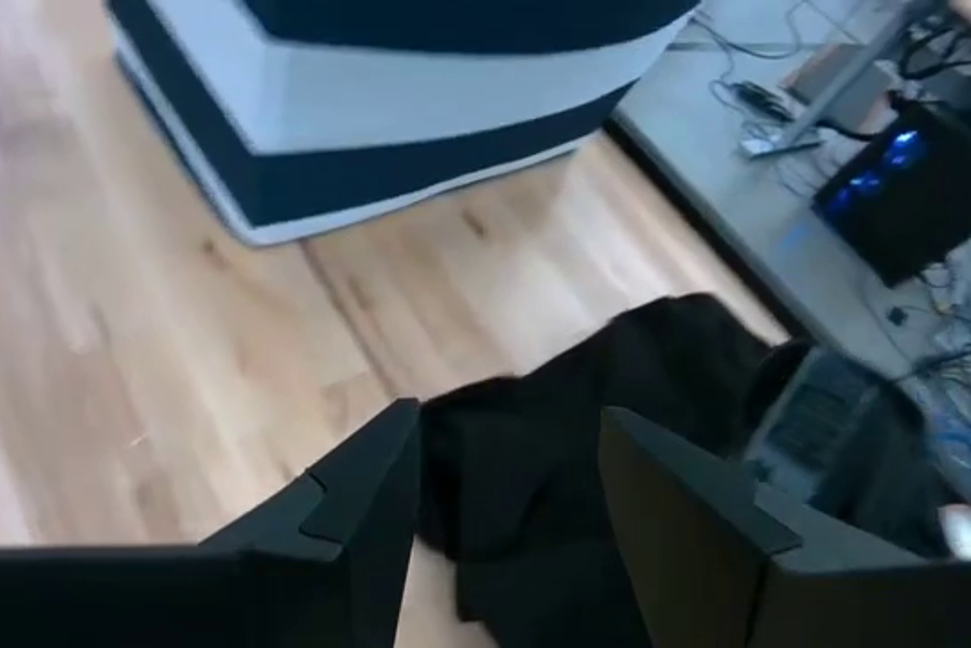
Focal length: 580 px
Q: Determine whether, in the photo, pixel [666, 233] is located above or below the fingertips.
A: above
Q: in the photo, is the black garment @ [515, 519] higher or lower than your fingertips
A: lower
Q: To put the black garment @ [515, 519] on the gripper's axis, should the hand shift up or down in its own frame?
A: down
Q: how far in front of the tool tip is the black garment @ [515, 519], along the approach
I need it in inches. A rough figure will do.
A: roughly 4 in
